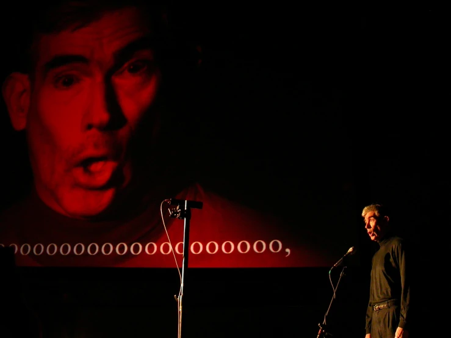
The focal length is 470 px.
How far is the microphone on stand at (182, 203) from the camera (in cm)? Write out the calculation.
Edges: (165, 201), (202, 205)
Actual size ≈ 22.5 cm
Apparent size = √((202 - 165)² + (205 - 201)²) = 37 px
Distance from the camera = focal length · actual size / apparent size = 470 · 22.5 / 37 = 285.8 cm
